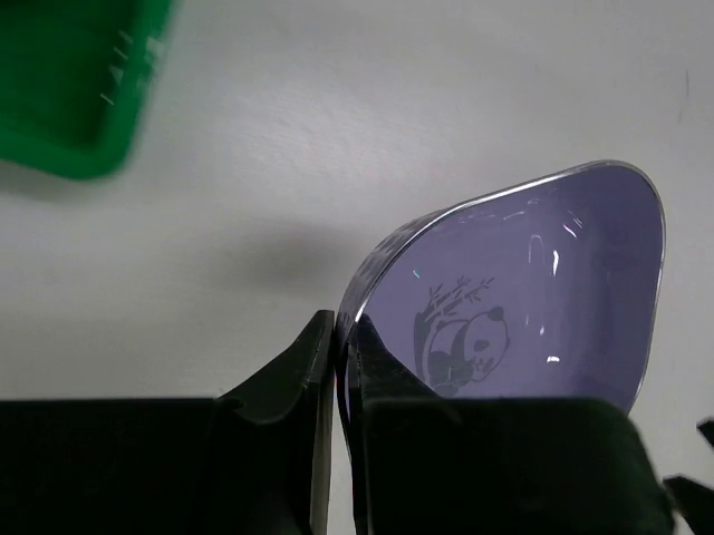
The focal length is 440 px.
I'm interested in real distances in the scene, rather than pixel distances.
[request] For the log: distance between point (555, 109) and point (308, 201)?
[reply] approximately 0.212 m
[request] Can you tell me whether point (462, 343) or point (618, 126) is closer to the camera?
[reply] point (462, 343)
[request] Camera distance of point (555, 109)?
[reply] approximately 0.337 m
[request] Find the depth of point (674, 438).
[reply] approximately 0.476 m
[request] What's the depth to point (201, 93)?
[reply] approximately 0.236 m
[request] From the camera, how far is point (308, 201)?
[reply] approximately 0.270 m
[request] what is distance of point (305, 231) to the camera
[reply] approximately 0.272 m
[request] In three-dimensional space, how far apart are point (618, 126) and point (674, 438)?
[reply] approximately 0.349 m
